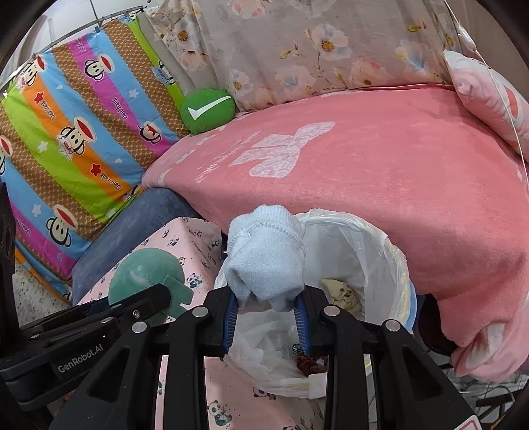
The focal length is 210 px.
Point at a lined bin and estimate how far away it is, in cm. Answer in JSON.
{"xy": [380, 264], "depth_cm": 24.6}
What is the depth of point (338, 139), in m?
0.42
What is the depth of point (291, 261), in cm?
9.2
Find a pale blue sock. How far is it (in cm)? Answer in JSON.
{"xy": [266, 256], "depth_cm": 9.1}
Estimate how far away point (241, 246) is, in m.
0.10
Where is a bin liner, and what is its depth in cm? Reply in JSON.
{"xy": [370, 251], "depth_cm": 26.3}
